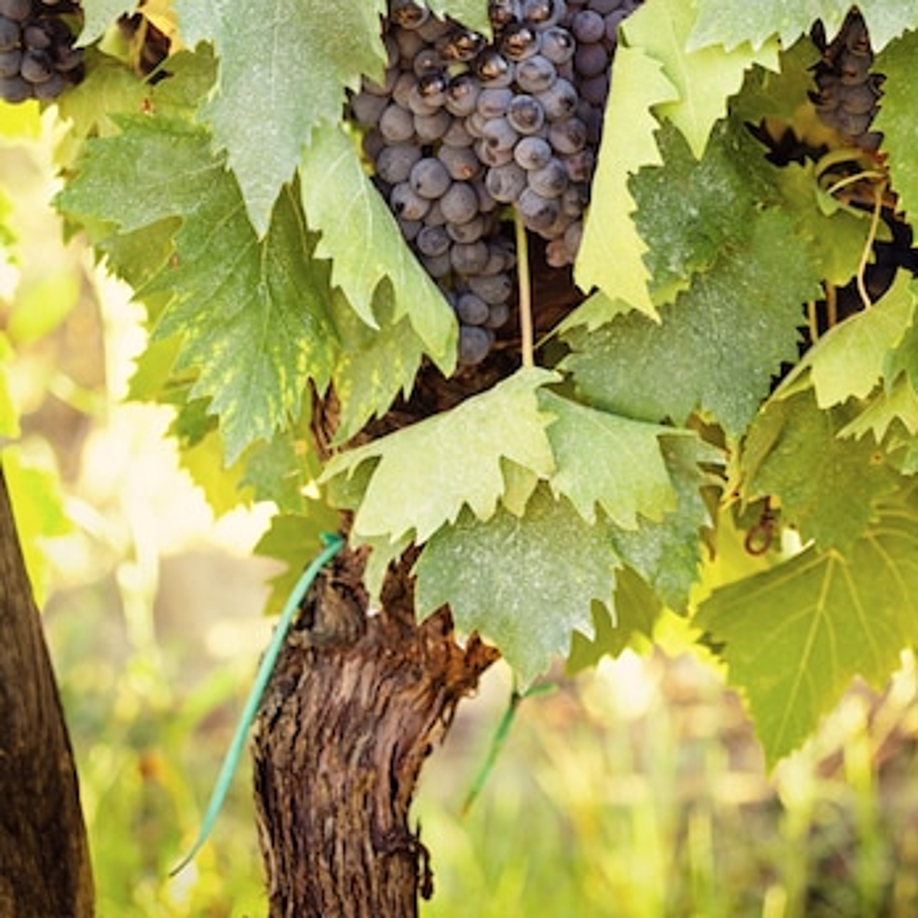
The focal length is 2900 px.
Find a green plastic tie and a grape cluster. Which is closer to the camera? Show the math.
Green plastic tie: pixel (257, 695), depth ≈ 124.4 cm
Grape cluster: pixel (499, 109), depth ≈ 105.6 cm
Compare the depths: 105.6 < 124.4
Closer: grape cluster
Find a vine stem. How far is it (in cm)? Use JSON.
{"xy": [523, 291], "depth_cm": 110.2}
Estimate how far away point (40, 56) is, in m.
1.135
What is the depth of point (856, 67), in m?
1.079
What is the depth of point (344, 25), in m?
1.026
